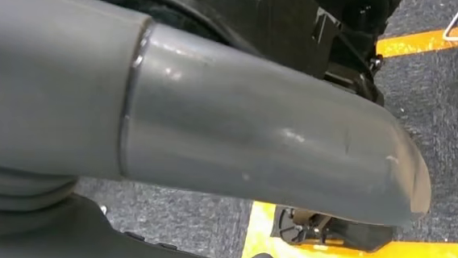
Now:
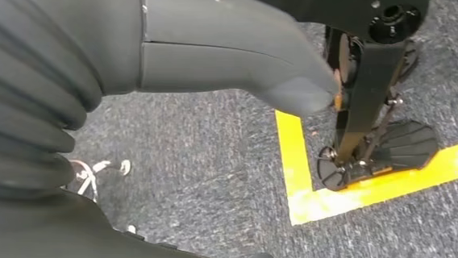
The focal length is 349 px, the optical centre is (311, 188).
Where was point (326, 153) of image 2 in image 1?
[288, 210]
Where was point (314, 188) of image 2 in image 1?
[272, 233]
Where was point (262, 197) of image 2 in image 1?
[225, 224]
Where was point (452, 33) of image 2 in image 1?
[441, 135]
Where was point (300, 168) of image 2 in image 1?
[267, 210]
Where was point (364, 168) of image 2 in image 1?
[318, 234]
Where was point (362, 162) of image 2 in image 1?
[316, 229]
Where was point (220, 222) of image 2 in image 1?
[181, 233]
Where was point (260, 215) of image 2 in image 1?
[217, 241]
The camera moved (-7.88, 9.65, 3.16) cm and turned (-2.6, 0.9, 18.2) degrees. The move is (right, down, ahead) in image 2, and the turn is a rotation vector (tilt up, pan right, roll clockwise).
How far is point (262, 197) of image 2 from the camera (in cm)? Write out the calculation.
In image 1: (225, 224)
Lens distortion: small
Without the rotation = (225, 224) rotated by (2.6, -0.9, -18.2) degrees = (233, 234)
Shift in y = 234 - 197 = 37 px
Pixels from centre = 234 - 188 = 46 px
Depth = (focal length · move down - pixels from centre · move ahead) / shift = (349 · 9.65 - 46 · 3.16) / 37 = (3367.85 - 145.36) / 37 = 3222.49 / 37 = 87.1 cm
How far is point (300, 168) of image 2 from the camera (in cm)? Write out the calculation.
In image 1: (267, 210)
Lens distortion: small
Without the rotation = (267, 210) rotated by (2.6, -0.9, -18.2) degrees = (268, 208)
Shift in y = 208 - 168 = 40 px
Pixels from centre = 208 - 188 = 20 px
Depth = (focal length · move down - pixels from centre · move ahead) / shift = (349 · 9.65 - 20 · 3.16) / 40 = (3367.85 - 63.2) / 40 = 3304.65 / 40 = 82.6 cm
